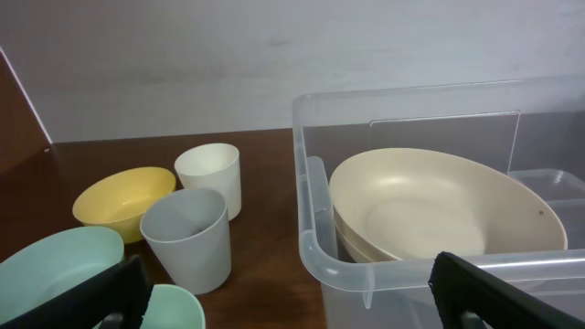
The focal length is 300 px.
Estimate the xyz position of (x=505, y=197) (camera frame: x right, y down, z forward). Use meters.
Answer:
(0.219, 0.034, 0.304)

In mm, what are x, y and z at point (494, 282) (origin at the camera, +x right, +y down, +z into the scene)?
(48, 28, 71)

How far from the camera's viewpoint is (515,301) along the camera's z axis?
0.063 meters

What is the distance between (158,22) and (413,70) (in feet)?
1.602

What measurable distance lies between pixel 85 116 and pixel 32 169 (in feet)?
0.484

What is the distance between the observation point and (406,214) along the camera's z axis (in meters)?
0.329

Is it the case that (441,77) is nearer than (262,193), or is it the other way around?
(262,193)

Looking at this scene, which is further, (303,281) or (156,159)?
(156,159)

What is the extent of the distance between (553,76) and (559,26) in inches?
3.55

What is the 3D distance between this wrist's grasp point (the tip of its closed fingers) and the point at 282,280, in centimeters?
21.8

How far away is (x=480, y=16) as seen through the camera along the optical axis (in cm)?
52.4

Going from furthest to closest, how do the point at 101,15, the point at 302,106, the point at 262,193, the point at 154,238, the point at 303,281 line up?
the point at 101,15
the point at 262,193
the point at 302,106
the point at 303,281
the point at 154,238

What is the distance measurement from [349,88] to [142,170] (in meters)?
0.402

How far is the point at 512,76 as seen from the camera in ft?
1.880

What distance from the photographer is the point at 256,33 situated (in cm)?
54.2

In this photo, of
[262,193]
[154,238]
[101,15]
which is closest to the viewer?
[154,238]

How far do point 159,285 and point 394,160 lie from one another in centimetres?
28.6

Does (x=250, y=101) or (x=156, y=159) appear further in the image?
(x=250, y=101)

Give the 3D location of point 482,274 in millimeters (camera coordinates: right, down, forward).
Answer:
(48, 28, 75)

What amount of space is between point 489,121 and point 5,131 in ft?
2.775

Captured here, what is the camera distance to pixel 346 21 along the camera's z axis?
1.738 feet

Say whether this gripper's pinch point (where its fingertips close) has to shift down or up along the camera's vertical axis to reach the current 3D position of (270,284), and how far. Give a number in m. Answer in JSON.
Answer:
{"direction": "down", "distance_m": 0.085}

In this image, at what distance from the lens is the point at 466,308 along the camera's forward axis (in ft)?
0.259

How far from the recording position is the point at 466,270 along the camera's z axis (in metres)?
0.078

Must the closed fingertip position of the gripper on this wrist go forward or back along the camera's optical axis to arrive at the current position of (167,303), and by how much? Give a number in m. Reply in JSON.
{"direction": "forward", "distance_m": 0.108}

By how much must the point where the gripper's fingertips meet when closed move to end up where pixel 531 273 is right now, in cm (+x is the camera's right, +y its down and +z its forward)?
(12.3, 2.2, 5.6)

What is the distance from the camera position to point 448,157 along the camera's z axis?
1.164 feet
